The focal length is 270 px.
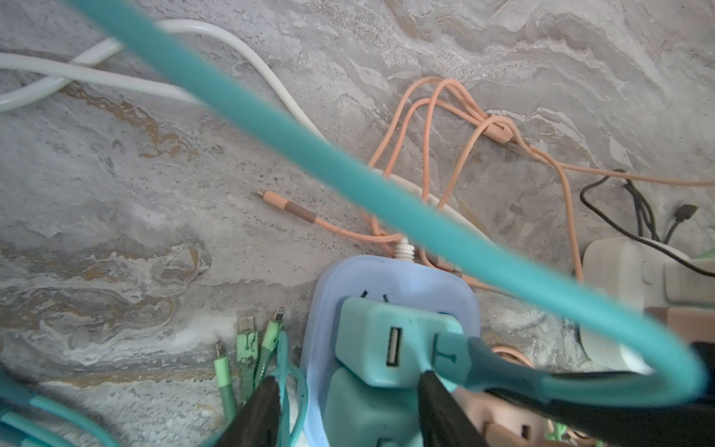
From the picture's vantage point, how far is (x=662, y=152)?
29.2 centimetres

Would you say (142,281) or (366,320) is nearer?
(366,320)

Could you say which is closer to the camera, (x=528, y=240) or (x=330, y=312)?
(x=330, y=312)

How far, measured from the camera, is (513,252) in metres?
0.21

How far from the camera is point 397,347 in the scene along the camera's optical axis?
10.4 centimetres

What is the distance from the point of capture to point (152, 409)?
131mm

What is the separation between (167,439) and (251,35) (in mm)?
217

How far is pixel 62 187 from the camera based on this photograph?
13.1 cm

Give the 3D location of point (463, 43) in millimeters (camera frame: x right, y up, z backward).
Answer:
(85, 135, -226)

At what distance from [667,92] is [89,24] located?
506 millimetres

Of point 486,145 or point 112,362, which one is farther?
point 486,145

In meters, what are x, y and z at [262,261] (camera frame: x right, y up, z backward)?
(-0.055, -0.021, -0.156)

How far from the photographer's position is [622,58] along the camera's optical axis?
29.1cm

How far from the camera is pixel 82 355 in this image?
12.5 centimetres

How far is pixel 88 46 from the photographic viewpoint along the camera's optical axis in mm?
143

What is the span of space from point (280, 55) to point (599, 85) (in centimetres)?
30.0

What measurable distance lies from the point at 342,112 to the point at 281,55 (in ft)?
0.17
